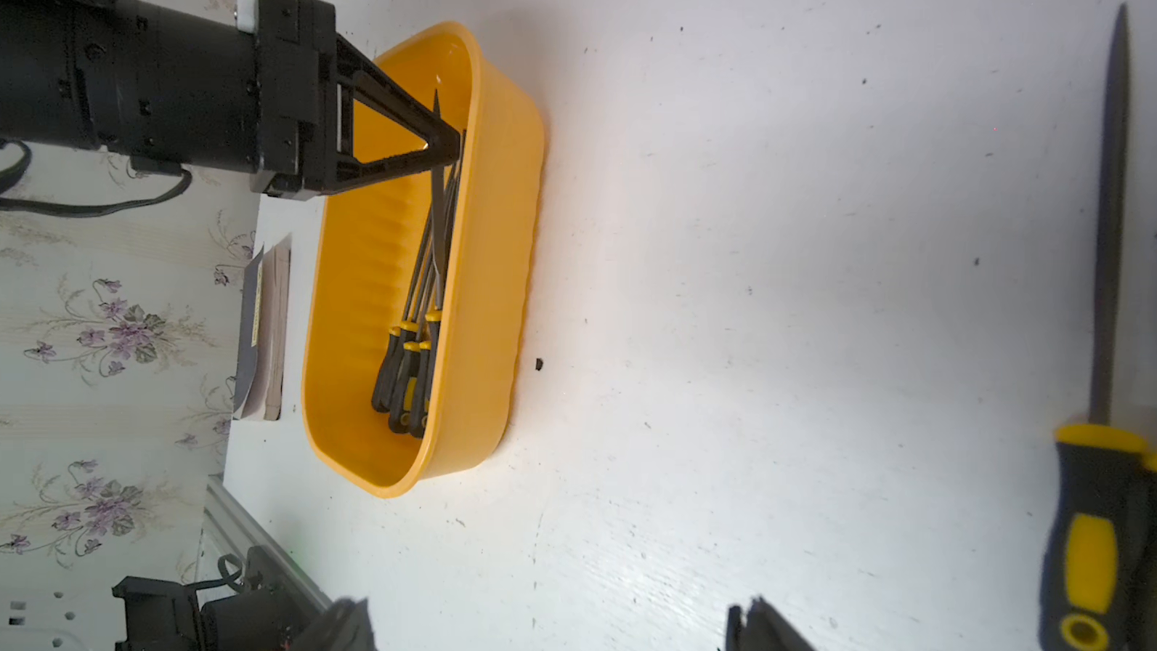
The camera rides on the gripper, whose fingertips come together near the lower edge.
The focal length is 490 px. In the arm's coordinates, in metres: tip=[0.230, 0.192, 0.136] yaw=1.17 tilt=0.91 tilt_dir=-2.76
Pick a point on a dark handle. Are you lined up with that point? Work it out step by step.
Dark handle: pixel (1095, 535)
Where the gripper would land if lowered vertically: (539, 628)
Error right in the picture ≈ 0.086 m
Error up in the picture ≈ 0.012 m
Picture right, in the arm's axes = (cos(yaw), sin(yaw)) = (cos(1.17), sin(1.17)) = (0.390, 0.921)
Picture up, in the arm's axes = (-sin(yaw), cos(yaw)) = (-0.921, 0.390)
Move = error right × picture right + error up × picture up = 0.086 × (0.390, 0.921) + 0.012 × (-0.921, 0.390) = (0.022, 0.084) m
Target = tip + move = (0.230, 0.192) + (0.022, 0.084) = (0.252, 0.276) m
Length of the move = √(0.022² + 0.084²) = 0.087 m
Lined up (within 0.02 m)? 0.087 ≥ 0.02, so no
